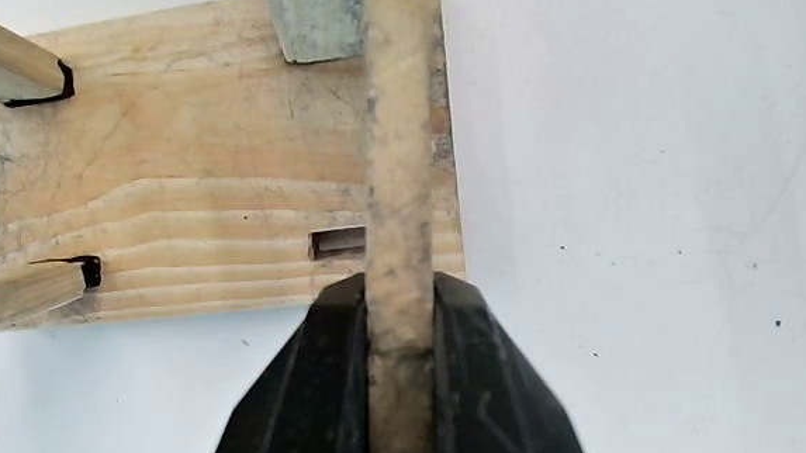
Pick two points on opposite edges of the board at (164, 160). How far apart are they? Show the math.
Real size ≈ 12.4 cm
Endpoints: (152, 13), (178, 315)
Size in the image = √((178 - 152)² + (315 - 13)²) = 303 px
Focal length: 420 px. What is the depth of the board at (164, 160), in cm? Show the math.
Depth = focal length · real size / size in the image = 420 · 12.4 / 303 = 17.2 cm
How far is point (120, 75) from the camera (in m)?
0.174
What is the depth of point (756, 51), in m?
0.188
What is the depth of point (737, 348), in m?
0.193
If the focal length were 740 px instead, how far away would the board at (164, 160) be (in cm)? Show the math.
Depth = focal length · real size / size in the image = 740 · 12.4 / 303 = 30.3 cm
